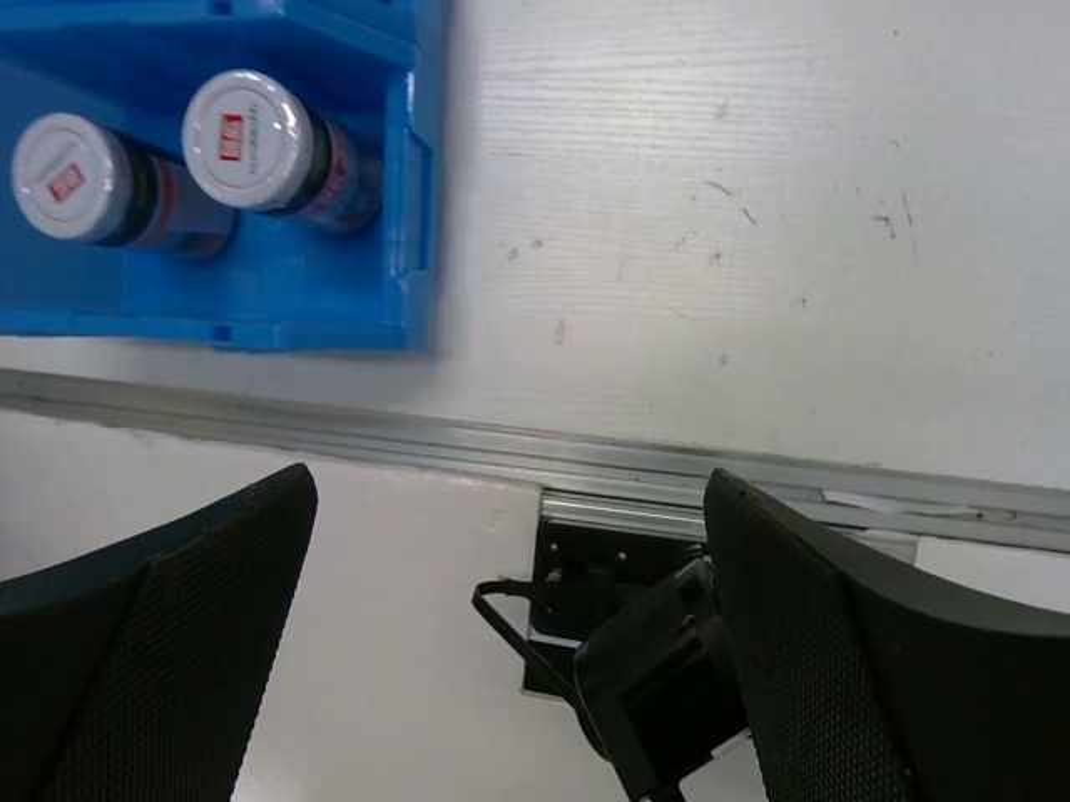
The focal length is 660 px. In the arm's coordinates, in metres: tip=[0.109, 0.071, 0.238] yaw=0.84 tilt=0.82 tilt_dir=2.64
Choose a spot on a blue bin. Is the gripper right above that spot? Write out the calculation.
Blue bin: at (124, 65)
Going straight down, the gripper lands at: (619, 402)
Offset right in the image: about -0.251 m
Offset up in the image: about 0.174 m
Image right, in the arm's axes = (cos(yaw), sin(yaw)) = (cos(0.84), sin(0.84)) = (0.667, 0.745)
Image up, in the arm's axes = (-sin(yaw), cos(yaw)) = (-0.745, 0.667)
Move = offset right * image right + offset up * image up = -0.251 * (0.667, 0.745) + 0.174 * (-0.745, 0.667) = (-0.297, -0.071) m
Target = tip + move = (0.109, 0.071) + (-0.297, -0.071) = (-0.188, 0.000) m
Length of the move = sqrt((-0.297)^2 + (-0.071)^2) = 0.305 m
Lined up (within 0.02 m)? 0.305 >= 0.02, so no
